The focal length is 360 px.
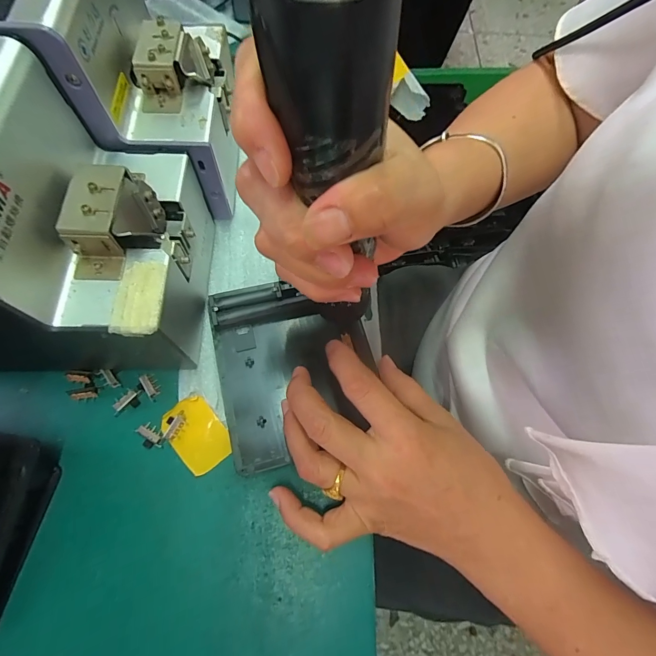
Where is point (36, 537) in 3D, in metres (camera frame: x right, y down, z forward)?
(-0.175, 0.126, 0.218)

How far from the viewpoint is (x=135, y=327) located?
0.622 feet

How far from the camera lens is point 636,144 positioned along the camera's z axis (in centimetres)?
15.6

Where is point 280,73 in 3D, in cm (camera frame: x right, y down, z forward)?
(-1.4, -7.3, 10.4)

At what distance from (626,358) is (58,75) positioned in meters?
0.308

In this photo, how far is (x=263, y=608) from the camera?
21.3cm

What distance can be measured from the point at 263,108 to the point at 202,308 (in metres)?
0.183

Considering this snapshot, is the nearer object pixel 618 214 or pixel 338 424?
pixel 618 214

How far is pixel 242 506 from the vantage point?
23.3cm

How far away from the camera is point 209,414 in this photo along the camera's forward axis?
25.0 cm

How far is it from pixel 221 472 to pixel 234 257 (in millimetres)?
162

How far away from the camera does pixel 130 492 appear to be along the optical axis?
234 mm

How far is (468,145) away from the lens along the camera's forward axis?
0.751 ft

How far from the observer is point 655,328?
0.139 meters

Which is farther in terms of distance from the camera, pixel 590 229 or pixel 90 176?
pixel 90 176

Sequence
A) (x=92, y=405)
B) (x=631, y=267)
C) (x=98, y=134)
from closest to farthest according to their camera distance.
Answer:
(x=631, y=267)
(x=98, y=134)
(x=92, y=405)

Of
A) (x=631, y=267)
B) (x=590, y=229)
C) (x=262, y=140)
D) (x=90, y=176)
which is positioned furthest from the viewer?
(x=90, y=176)

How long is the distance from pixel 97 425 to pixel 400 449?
20.0cm

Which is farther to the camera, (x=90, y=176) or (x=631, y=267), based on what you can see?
(x=90, y=176)

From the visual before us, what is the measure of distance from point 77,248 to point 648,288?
264 mm

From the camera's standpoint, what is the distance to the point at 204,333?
272 millimetres

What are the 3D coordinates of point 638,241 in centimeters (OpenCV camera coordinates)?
(12.5, -3.5, 14.7)

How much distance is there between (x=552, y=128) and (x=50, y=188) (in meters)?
0.317
